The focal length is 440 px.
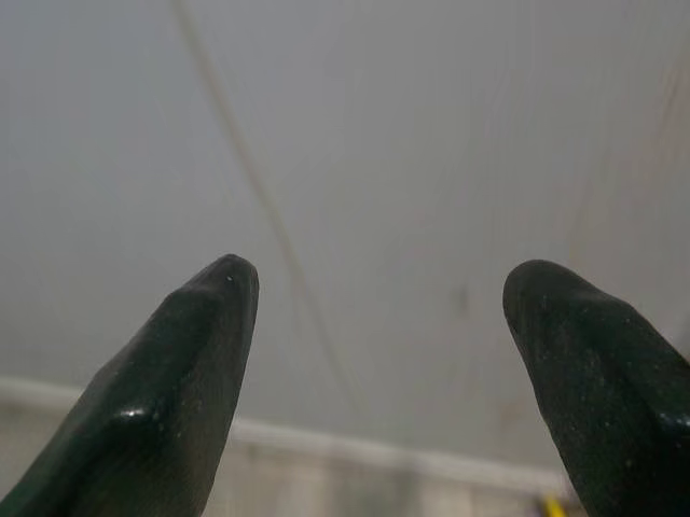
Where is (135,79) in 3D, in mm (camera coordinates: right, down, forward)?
(-116, -96, 244)

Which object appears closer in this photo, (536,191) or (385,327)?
(536,191)

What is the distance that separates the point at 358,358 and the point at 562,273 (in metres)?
0.344

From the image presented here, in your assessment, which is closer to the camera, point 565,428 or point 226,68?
point 565,428

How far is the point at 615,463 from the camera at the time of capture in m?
0.063

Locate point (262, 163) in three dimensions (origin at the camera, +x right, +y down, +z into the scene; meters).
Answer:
(-0.050, -0.054, 0.268)

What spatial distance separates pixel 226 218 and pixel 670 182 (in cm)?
26.2

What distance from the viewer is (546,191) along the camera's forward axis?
0.778 feet

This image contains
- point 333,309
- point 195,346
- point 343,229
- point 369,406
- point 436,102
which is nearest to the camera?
point 195,346

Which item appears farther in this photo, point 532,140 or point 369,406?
point 369,406

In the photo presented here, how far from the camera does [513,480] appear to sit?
1.863 ft

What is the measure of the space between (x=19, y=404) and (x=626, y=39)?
1.156 m

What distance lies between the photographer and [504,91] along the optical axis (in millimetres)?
202

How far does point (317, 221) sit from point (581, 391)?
23.5 centimetres

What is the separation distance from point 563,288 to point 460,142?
0.159 meters

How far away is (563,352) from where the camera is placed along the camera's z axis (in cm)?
7.5

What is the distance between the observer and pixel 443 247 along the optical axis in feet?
0.937

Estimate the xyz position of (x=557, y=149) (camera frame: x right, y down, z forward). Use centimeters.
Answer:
(10.6, -5.1, 21.8)

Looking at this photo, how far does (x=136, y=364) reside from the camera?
61mm

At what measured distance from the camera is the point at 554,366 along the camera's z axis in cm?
7.8

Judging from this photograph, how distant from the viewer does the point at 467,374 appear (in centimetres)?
39.3

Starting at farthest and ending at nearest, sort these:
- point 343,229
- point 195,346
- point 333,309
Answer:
1. point 333,309
2. point 343,229
3. point 195,346

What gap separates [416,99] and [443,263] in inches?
4.73
